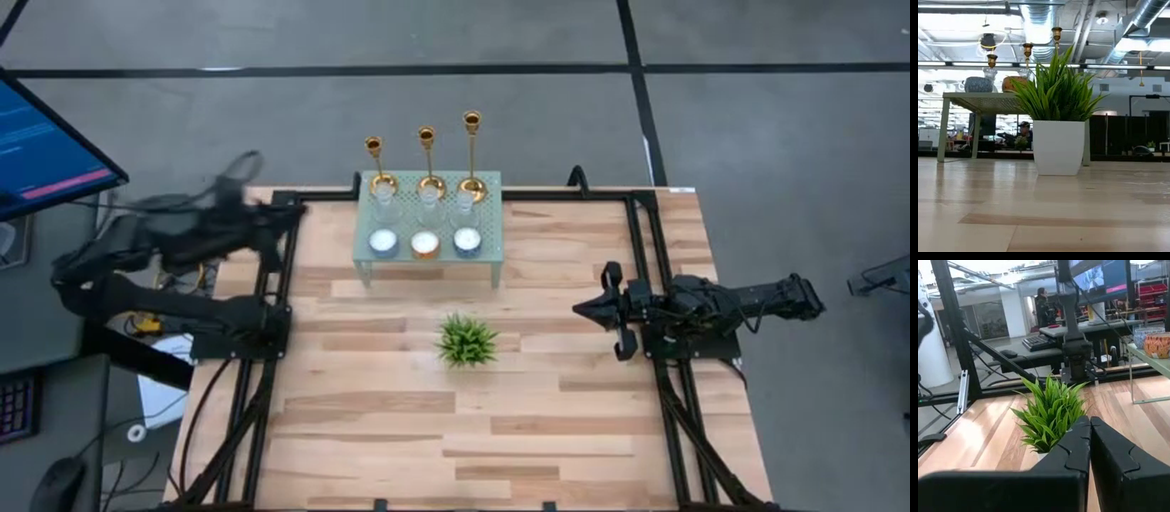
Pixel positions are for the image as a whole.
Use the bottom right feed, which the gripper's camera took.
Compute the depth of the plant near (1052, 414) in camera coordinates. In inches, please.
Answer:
12.3in.
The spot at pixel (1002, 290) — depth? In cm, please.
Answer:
330.2cm.
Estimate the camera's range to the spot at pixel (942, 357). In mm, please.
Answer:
3505mm.
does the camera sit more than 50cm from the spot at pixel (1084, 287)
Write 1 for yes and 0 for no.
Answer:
1
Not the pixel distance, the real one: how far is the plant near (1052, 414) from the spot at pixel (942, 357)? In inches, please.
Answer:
139.9in.
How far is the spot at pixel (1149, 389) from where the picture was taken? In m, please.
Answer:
0.627m.
